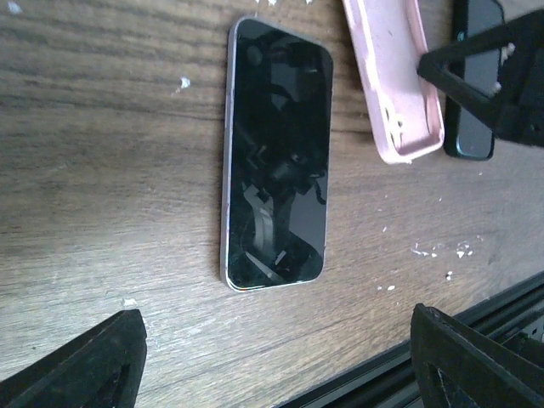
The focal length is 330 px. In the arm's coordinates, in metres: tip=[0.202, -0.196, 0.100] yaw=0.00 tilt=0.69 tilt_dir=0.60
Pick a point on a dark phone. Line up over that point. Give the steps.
Dark phone: at (469, 140)
Going straight down, the gripper lands at: (176, 266)
Gap right in the image ~ 0.268 m
Gap up in the image ~ 0.079 m
Image right, in the arm's axes = (cos(yaw), sin(yaw)) = (cos(0.00), sin(0.00)) = (1.000, 0.000)
Image up, in the arm's axes = (-sin(yaw), cos(yaw)) = (0.000, 1.000)
Move = gap right * image right + gap up * image up = 0.268 * (1.000, 0.000) + 0.079 * (0.000, 1.000) = (0.268, 0.079) m
Goal = tip + move = (0.202, -0.196) + (0.268, 0.079) = (0.470, -0.117) m
Length of the move = sqrt(0.268**2 + 0.079**2) = 0.279 m
Lined up to begin with (within 0.02 m)? 0.279 >= 0.02, so no
